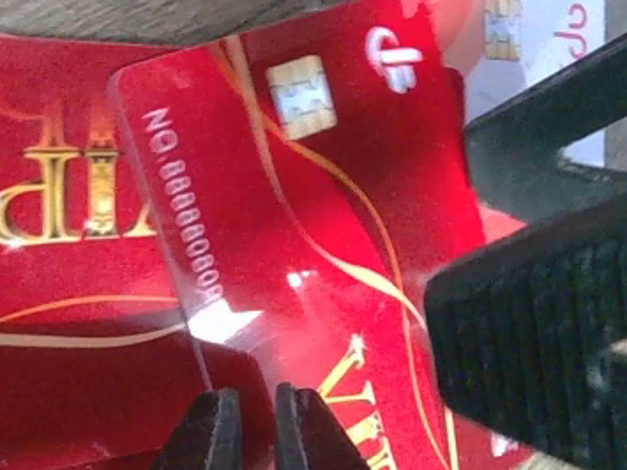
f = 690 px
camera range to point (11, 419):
8.5 cm
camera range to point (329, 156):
10.3 cm
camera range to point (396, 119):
10.9 cm
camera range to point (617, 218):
5.8 cm
